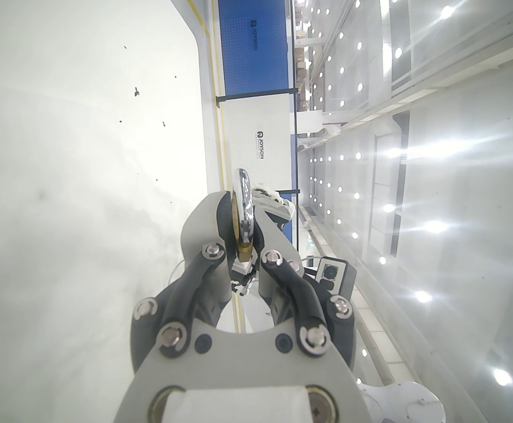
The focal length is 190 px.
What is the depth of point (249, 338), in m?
0.06
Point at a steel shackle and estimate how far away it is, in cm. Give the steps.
Pixel: (243, 188)
Edges: (241, 168), (244, 262)
Apparent span = √((244 - 241)² + (262 - 168)²) = 94 px
Actual span ≈ 5.6 cm
Depth = focal length · actual span / apparent span = 190 · 5.6 / 94 = 11.3 cm
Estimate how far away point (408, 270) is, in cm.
405.3
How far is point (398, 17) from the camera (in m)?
3.31
